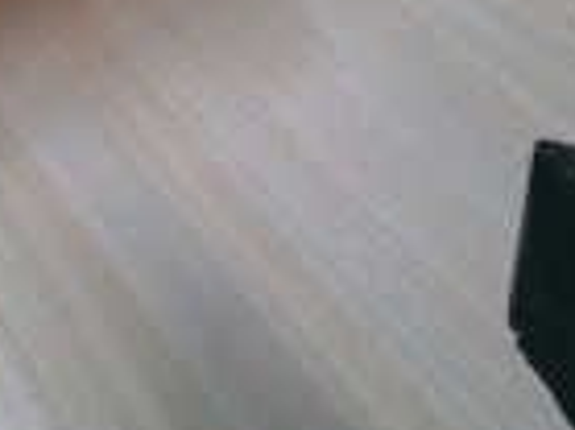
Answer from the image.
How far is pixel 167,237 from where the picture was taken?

Roughly 16.9 cm

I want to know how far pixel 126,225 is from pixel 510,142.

Roughly 7.3 cm

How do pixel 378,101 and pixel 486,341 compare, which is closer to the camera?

Pixel 486,341

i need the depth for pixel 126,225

Roughly 17.1 cm

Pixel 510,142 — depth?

Roughly 17.4 cm

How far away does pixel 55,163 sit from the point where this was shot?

Roughly 17.9 cm

